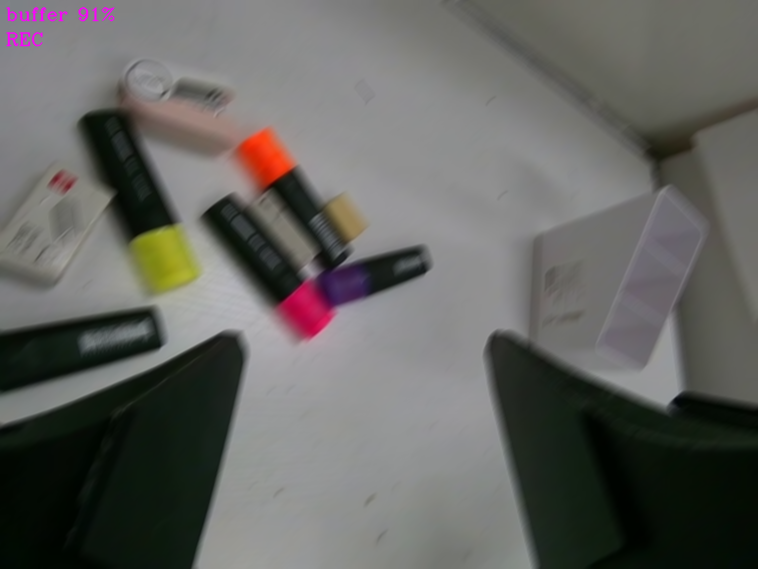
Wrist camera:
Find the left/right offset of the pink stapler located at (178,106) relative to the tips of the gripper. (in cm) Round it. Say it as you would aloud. Left: eleven centimetres.
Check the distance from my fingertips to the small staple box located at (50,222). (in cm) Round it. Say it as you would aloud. Eighteen centimetres.
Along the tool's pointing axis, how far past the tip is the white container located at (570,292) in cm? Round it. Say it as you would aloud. Twenty centimetres.
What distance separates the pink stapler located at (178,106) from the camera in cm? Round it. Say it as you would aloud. Twenty-seven centimetres.
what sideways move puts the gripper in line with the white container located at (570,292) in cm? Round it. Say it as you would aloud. Right: nineteen centimetres.
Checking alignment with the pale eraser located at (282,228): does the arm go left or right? Left.
